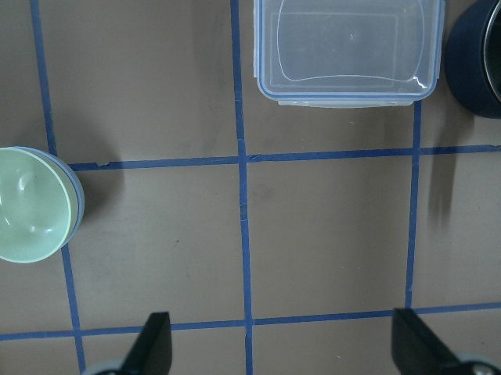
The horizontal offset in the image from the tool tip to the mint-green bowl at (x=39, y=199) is 0.289 meters left.
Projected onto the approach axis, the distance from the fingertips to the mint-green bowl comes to 0.314 meters.
